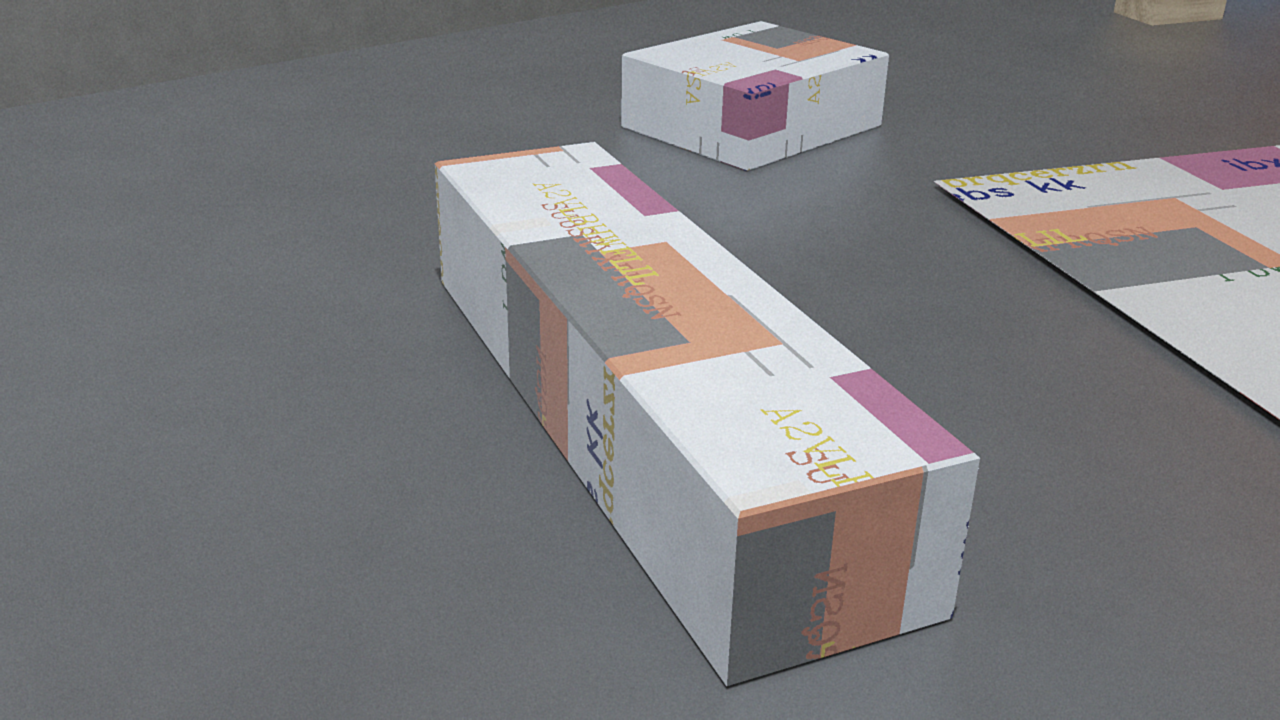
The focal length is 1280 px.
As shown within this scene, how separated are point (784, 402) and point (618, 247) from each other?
77 millimetres

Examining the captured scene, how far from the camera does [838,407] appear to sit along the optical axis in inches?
9.23

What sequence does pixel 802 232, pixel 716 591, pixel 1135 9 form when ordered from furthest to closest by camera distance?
pixel 1135 9
pixel 802 232
pixel 716 591

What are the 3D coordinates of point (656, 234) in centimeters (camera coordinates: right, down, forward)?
(0.4, -3.0, 30.4)

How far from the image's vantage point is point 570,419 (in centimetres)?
27.6

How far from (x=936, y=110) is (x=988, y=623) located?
322 mm

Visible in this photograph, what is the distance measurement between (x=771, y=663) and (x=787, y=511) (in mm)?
32

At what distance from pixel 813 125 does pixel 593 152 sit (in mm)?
139

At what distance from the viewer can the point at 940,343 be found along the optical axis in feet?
1.11

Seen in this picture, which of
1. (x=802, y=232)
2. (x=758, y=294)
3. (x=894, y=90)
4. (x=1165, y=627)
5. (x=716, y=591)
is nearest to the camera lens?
(x=716, y=591)

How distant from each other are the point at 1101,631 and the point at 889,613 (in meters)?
0.04

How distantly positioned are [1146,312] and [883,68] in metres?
0.17

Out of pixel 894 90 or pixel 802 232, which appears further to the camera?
pixel 894 90

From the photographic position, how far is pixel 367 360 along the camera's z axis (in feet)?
1.06

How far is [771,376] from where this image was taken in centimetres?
24.4

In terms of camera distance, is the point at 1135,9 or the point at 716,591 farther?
the point at 1135,9

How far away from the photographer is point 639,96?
0.48 m

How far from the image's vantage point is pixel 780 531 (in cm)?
21.0

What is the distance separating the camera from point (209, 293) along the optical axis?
35.6cm

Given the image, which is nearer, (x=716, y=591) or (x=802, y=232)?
(x=716, y=591)

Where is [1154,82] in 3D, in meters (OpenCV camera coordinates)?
(0.225, -0.122, 0.560)

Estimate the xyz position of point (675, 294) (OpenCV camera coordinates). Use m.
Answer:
(0.008, -0.014, 0.275)

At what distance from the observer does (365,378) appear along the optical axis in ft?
1.04
